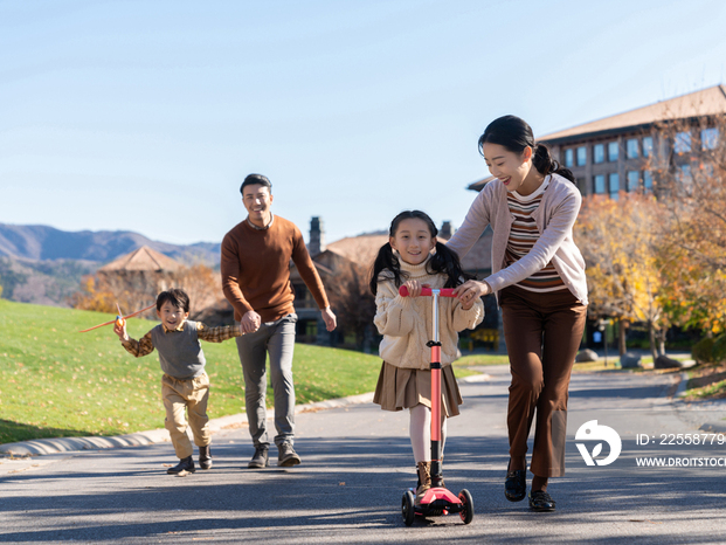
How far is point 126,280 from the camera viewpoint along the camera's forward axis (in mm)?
57688

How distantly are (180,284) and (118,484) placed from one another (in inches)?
2081

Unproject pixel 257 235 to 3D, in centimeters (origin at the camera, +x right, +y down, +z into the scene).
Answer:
(-89, -31, 657)

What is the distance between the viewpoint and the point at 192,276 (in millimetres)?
57600

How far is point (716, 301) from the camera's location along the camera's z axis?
2109 cm

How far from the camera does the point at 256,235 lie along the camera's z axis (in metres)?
6.56

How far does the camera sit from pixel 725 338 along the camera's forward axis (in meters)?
23.1

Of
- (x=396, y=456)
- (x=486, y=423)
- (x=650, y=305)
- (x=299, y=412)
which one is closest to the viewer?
(x=396, y=456)

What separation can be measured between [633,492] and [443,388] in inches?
59.3

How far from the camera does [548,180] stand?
176 inches

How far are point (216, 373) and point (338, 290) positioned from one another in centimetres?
2996

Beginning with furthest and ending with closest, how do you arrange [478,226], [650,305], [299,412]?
[650,305]
[299,412]
[478,226]

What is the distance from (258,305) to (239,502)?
203cm

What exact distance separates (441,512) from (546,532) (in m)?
0.56

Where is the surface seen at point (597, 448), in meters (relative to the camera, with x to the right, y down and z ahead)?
(2.25, 1.69, 7.39)

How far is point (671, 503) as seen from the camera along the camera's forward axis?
4588 mm

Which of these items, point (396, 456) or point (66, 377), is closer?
point (396, 456)

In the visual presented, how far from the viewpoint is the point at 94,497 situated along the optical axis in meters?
5.17

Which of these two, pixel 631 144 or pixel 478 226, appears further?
pixel 631 144

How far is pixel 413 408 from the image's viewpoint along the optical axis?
4487mm

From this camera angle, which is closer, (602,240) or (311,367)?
(311,367)

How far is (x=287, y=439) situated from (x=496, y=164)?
3.28m

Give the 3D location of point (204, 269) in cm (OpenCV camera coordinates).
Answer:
(-1203, -22, 5847)
